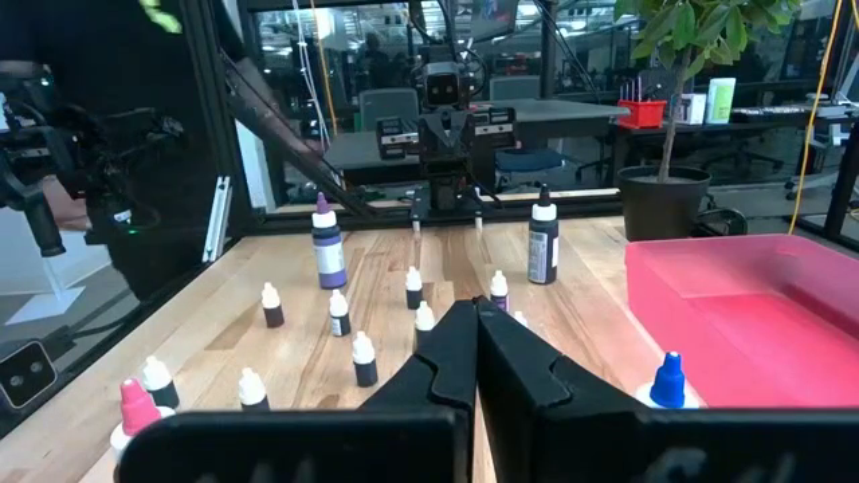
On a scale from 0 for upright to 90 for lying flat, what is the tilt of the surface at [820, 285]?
5 degrees
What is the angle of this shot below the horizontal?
20 degrees
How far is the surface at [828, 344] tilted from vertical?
89 degrees
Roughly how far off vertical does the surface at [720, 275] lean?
3 degrees
